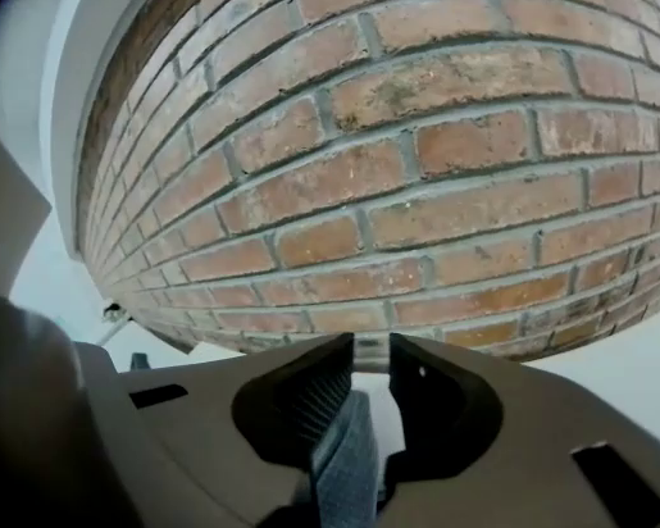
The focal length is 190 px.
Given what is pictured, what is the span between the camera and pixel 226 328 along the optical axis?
40.4 cm

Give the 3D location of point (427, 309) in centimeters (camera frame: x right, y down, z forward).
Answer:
(11.6, 5.8, 21.4)

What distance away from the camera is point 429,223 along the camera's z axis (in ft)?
0.54

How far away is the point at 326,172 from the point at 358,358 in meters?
0.28

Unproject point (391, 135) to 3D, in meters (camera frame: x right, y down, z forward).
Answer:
(0.049, -0.110, 0.138)

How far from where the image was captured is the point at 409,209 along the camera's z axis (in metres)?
0.17

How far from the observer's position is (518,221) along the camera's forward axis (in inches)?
5.10

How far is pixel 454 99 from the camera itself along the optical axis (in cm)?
10.3

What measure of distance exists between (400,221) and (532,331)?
25.8cm

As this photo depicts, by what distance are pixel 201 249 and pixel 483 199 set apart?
38.5cm

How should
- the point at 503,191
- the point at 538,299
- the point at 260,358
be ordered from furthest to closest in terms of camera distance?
the point at 538,299
the point at 503,191
the point at 260,358

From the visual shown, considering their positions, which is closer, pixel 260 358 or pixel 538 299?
pixel 260 358

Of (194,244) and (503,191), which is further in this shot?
(194,244)

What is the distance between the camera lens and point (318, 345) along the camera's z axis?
92 millimetres

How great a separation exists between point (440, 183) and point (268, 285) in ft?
0.82

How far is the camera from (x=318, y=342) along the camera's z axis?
3.76 inches

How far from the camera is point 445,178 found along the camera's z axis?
13.9 cm

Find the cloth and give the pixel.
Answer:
(347, 467)
